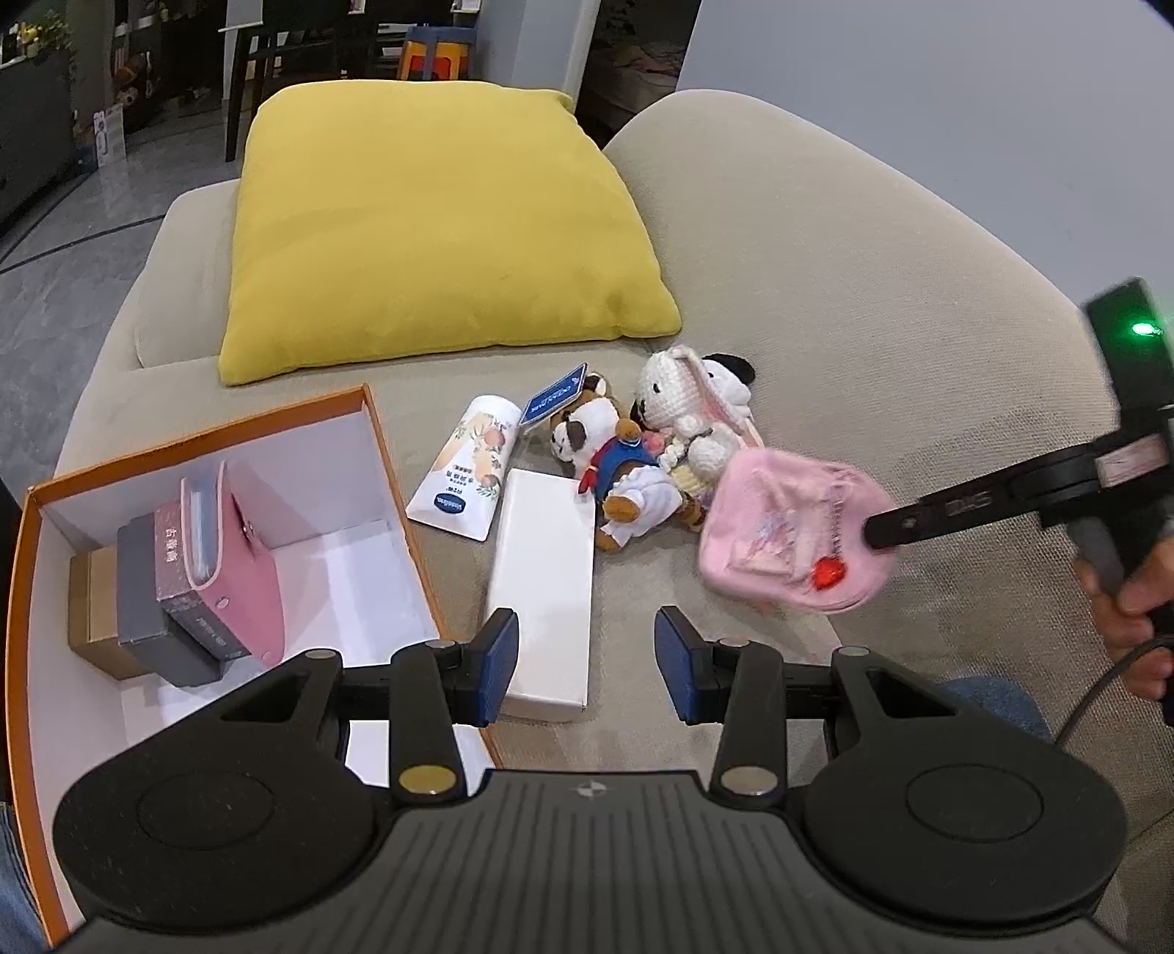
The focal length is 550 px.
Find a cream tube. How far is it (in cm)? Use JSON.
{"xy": [470, 470], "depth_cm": 36.8}
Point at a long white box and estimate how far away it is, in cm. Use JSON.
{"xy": [545, 594], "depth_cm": 30.7}
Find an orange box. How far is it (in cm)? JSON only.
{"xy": [221, 455], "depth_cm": 23.3}
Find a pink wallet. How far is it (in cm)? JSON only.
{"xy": [246, 558], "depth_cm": 24.3}
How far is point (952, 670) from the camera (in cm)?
30.3
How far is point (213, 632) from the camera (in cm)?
22.7
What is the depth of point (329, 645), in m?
0.282
